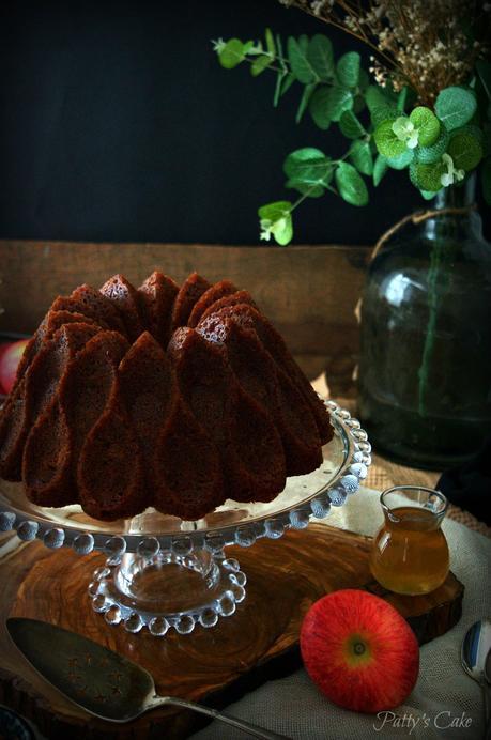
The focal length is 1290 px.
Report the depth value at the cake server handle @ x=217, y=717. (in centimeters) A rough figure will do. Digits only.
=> 71
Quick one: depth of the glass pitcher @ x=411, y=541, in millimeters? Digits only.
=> 828
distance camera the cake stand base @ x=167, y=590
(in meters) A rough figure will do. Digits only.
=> 0.84
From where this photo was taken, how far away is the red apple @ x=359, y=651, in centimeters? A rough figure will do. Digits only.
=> 74
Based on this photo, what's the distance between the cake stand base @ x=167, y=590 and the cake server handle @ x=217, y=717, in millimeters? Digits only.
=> 143
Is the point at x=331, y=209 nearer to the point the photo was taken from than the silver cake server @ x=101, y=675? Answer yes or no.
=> no
